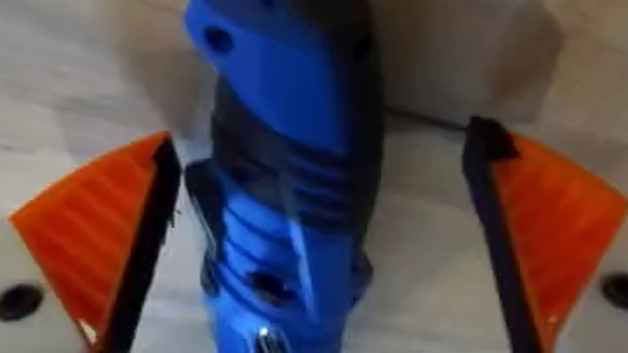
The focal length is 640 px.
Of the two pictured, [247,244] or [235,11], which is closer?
[235,11]

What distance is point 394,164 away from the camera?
0.692ft

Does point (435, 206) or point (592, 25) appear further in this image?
point (435, 206)

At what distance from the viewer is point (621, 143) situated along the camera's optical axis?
21.0 centimetres

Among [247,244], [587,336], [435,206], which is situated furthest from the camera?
[435,206]

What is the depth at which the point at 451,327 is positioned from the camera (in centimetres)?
29.2

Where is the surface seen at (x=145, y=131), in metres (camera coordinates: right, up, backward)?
(-0.052, 0.014, -0.196)

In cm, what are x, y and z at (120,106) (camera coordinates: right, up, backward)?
(-5.8, 2.1, -18.9)

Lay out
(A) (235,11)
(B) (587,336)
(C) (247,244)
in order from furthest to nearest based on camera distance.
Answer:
(C) (247,244)
(A) (235,11)
(B) (587,336)

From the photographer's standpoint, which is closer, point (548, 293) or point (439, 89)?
point (548, 293)

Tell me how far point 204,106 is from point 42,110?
0.048m

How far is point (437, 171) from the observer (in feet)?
0.707

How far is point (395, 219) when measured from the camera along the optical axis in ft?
0.772

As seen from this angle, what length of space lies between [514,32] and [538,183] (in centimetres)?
4.8

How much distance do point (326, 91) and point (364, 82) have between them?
0.045 ft

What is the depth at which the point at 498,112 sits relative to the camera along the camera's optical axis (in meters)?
0.196

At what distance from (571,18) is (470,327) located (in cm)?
16.3

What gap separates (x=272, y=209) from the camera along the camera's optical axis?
19.7 centimetres

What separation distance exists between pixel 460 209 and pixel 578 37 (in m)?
0.078

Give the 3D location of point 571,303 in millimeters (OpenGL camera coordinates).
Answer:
(48, -23, -120)

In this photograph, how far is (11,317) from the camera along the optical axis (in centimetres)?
12.8

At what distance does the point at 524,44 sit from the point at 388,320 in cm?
15.0

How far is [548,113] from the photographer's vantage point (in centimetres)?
19.8
